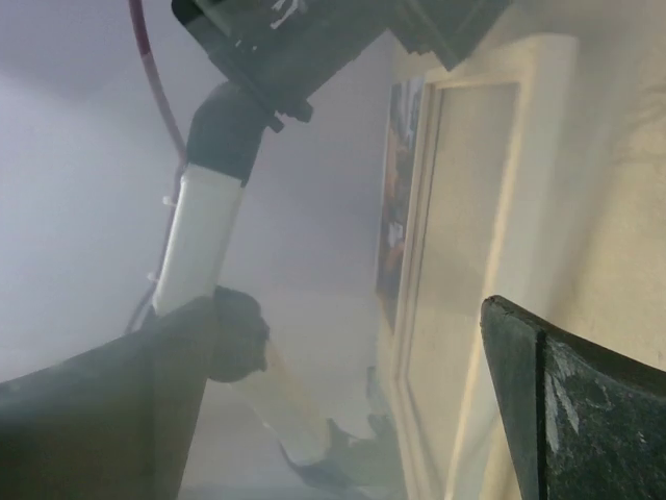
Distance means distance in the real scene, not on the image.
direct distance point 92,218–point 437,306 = 714 mm
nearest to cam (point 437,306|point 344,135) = Point 437,306
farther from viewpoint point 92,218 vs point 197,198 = Point 92,218
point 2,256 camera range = 882 mm
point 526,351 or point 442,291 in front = Point 526,351
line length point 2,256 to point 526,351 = 1029 mm
